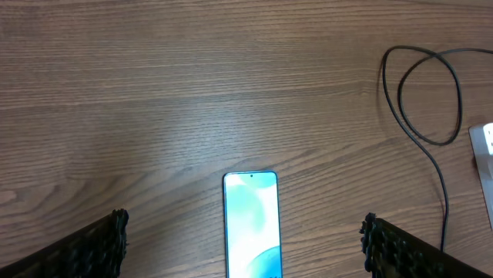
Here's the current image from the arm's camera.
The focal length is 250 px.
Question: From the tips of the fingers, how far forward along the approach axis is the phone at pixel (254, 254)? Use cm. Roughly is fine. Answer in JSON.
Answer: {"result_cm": 16}

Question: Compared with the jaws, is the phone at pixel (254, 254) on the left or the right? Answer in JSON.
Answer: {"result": "right"}

